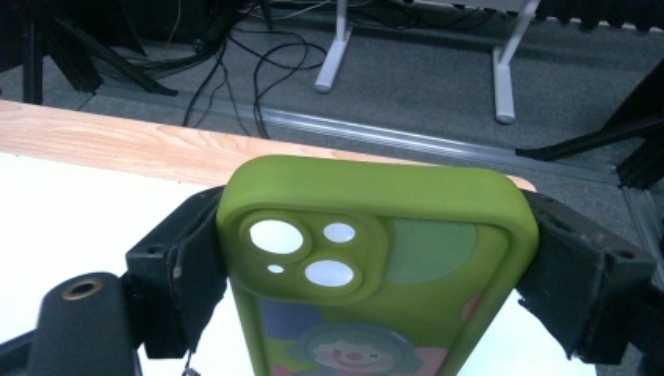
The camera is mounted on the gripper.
The camera sees the lime-green phone case at (376,265) at a depth of 3.1 inches.
The spot at pixel (226,39) lies at roughly 65.0 inches from the camera.
The range from the camera to the spot at pixel (113,133) is 17.4 inches.
Out of the spot at pixel (501,231) and the spot at pixel (371,90), closest to the camera is the spot at pixel (501,231).
Measured point to point, the spot at pixel (505,130) and the lime-green phone case at (376,265) are 57.4 inches apart.
In the comparison between the spot at pixel (398,306) and the spot at pixel (378,19), the closer to the camera is the spot at pixel (398,306).
The estimated distance from the spot at pixel (378,19) to the spot at pixel (113,133) is 64.1 inches.
The spot at pixel (226,39) and the spot at pixel (501,231) are 71.8 inches apart.
